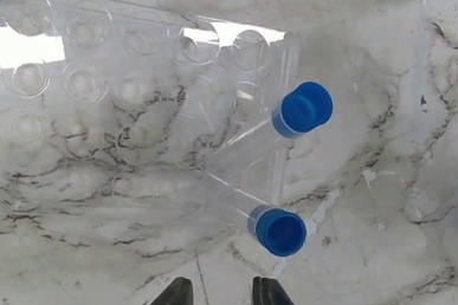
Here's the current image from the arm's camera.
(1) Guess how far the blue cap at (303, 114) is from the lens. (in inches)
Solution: 5.6 in
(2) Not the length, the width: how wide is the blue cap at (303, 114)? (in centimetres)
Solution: 1.2 cm
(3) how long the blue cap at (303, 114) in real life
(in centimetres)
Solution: 1.7 cm
